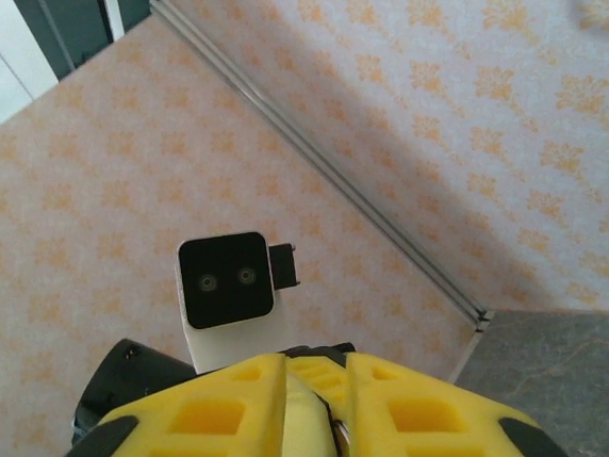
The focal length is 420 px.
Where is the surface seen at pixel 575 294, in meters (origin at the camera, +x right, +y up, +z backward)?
(0.446, -0.109, -0.670)

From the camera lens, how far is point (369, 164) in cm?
78.7

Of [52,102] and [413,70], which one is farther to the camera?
[52,102]

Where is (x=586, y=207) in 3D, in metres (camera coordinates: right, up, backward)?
(0.365, 0.028, -0.524)

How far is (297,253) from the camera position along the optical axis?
2.761ft

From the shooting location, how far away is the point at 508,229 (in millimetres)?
661

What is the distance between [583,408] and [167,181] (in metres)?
0.755

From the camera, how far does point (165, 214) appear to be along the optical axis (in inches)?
30.62

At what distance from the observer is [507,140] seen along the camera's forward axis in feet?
1.734

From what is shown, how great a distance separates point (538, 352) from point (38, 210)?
880mm

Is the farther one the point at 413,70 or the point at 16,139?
the point at 16,139

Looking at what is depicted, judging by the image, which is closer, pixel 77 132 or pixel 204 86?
pixel 77 132

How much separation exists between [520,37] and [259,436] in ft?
1.581

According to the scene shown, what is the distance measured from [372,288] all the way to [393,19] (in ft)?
1.760

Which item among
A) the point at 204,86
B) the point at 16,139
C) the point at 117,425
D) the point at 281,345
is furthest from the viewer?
the point at 204,86

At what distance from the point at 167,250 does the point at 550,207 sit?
63.1 cm

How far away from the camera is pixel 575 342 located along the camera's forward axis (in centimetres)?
64.5

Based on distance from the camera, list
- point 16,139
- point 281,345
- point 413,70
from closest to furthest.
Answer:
1. point 281,345
2. point 413,70
3. point 16,139

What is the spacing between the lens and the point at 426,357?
89.2 cm

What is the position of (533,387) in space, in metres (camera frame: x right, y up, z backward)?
(0.362, -0.250, -0.648)

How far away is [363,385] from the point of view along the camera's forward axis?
7.5 centimetres

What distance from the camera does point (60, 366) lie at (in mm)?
695

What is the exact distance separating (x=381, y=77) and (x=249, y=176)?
0.346 meters
